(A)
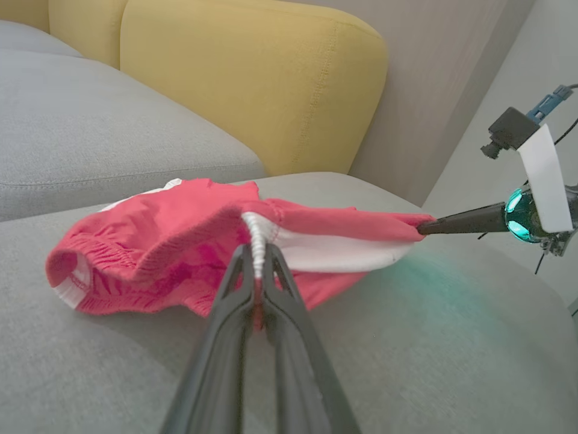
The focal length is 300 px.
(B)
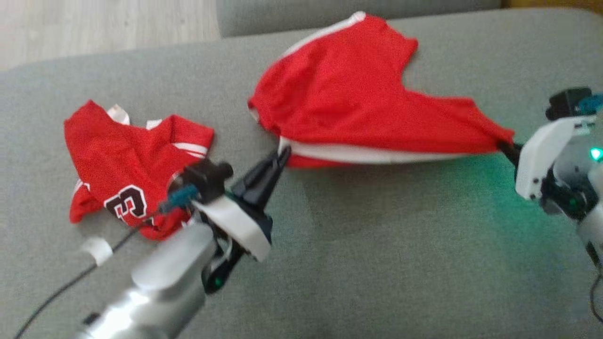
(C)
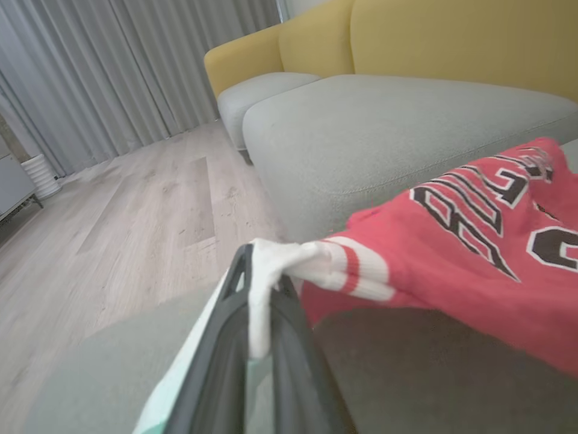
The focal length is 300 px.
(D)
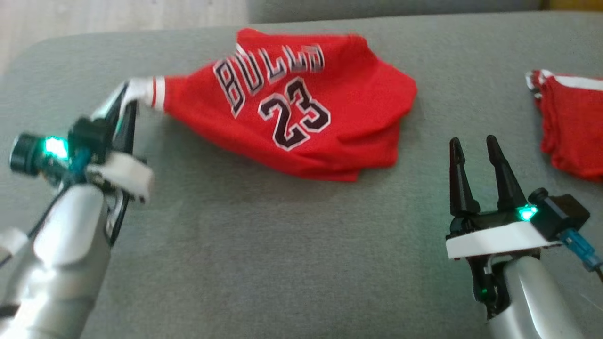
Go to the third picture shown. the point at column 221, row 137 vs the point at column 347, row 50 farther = point at column 221, row 137
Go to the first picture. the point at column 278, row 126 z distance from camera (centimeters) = 74
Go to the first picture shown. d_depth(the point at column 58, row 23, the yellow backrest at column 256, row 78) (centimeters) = 89
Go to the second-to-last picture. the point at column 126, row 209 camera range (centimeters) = 165
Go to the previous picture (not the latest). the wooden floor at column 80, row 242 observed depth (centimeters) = 143
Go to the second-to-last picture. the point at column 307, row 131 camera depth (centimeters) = 77
